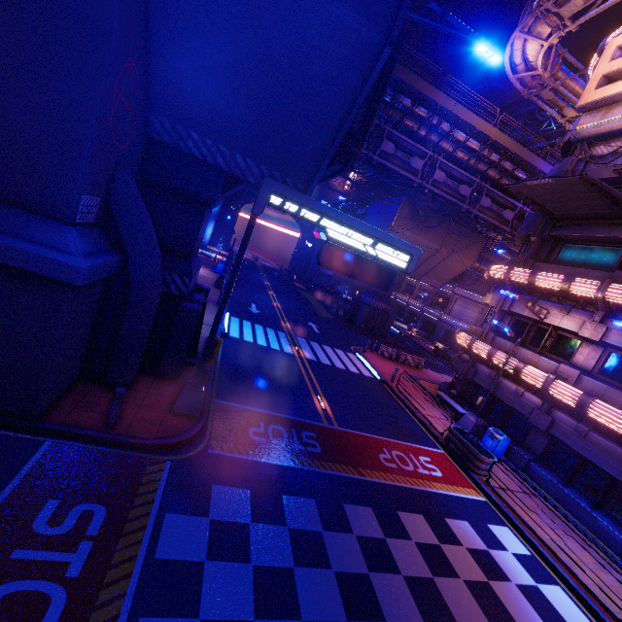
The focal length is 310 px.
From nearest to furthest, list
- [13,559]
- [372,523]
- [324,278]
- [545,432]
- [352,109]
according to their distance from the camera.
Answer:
[13,559], [352,109], [372,523], [545,432], [324,278]

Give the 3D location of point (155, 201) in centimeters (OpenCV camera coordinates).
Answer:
(-505, -354, 1007)

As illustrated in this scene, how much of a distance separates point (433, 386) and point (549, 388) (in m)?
9.74

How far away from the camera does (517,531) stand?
10562 millimetres

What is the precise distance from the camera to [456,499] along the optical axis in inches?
433

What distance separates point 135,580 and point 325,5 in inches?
444

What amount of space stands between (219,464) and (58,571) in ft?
12.2

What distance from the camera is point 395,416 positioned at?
15828 millimetres

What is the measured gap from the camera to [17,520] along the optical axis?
17.6ft

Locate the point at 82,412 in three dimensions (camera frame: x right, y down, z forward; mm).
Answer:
(-5813, 2579, 7898)

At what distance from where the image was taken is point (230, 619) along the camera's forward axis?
5184mm

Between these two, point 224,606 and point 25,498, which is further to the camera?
point 25,498

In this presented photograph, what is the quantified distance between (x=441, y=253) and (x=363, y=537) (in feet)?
82.9

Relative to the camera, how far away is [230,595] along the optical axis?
18.1 feet

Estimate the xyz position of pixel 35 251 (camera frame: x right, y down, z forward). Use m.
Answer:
(-5.33, -1.16, 6.02)

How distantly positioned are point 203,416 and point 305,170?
26.8 feet

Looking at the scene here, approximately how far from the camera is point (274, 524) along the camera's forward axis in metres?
7.22

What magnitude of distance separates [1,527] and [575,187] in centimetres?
2056

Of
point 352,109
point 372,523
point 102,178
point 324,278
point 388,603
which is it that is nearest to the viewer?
point 388,603

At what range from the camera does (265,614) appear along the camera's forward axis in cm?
545

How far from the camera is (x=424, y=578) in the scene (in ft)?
24.2

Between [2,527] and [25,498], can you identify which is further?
[25,498]

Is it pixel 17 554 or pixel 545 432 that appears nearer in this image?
pixel 17 554
